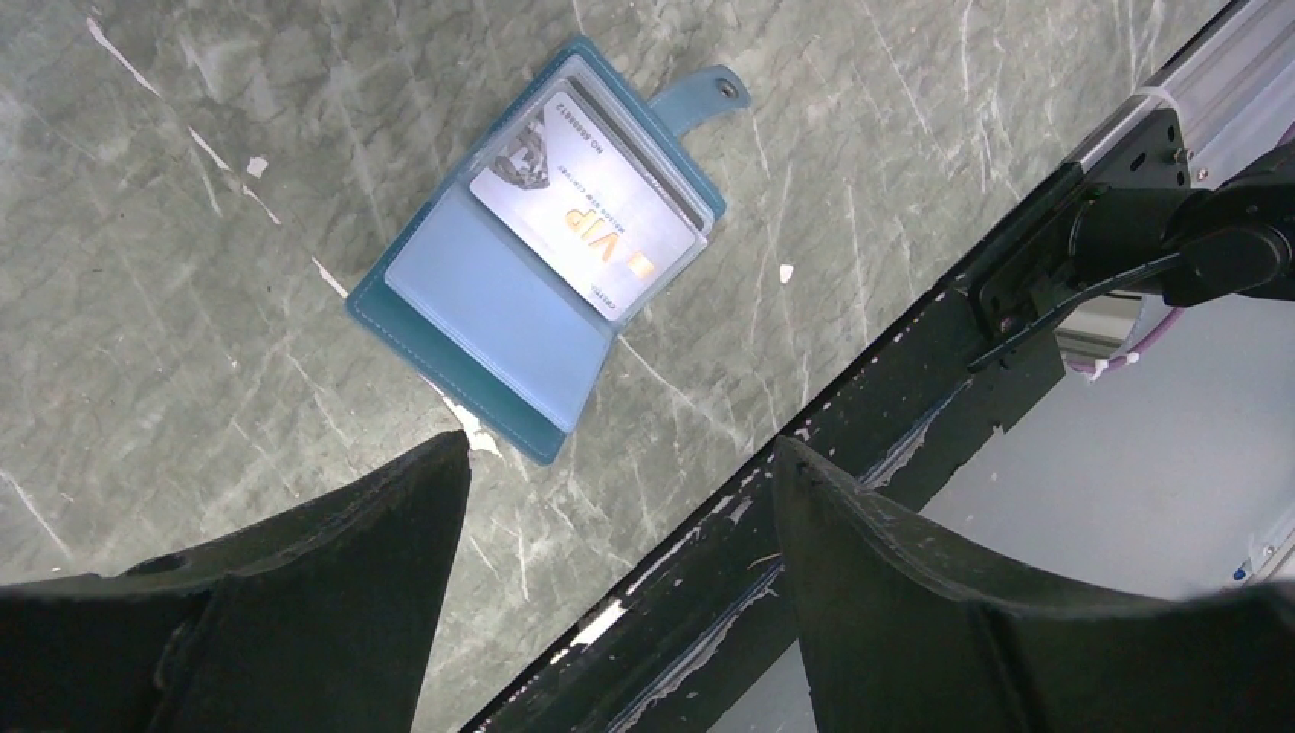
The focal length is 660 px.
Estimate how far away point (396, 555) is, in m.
0.11
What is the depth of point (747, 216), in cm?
33.3
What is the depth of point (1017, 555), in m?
0.49
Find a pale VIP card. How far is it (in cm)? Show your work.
Pixel: (559, 184)
Edge pixels: (515, 138), (655, 278)
Span in the image = sqrt((655 - 515)**2 + (278 - 138)**2) = 198 px
Real span ~ 8.3 cm
Distance from the camera = focal length * real span / span in the image = 660 * 8.3 / 198 = 27.7 cm
